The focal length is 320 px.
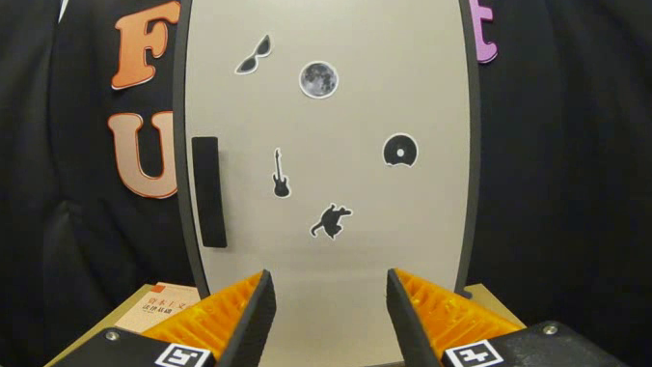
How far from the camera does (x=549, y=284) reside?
2.758 feet

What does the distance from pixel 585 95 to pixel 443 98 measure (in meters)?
0.690

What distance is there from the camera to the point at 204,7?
327 millimetres

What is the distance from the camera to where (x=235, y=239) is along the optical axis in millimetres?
393

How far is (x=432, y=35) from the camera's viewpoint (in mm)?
355

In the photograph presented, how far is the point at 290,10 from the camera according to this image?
0.336 metres

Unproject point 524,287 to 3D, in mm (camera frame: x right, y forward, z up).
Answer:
(712, 938, -464)

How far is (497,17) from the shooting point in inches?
31.35

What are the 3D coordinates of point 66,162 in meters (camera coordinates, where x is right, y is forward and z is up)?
(-0.873, 0.800, 0.040)

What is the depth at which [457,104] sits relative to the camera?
0.376 meters

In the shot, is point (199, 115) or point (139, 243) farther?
point (139, 243)

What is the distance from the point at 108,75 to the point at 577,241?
162.1 cm

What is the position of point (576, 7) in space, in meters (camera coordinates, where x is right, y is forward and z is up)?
(0.770, 0.577, 0.570)

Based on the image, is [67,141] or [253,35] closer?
[253,35]

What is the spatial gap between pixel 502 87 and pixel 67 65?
1479mm

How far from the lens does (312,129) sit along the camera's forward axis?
1.213 ft

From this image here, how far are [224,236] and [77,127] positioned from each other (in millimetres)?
852

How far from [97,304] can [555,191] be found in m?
1.491

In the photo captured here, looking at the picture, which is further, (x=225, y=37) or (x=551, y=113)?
(x=551, y=113)

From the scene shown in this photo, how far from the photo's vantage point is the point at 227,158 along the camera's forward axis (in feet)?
1.216

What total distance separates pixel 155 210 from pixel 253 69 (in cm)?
70.1
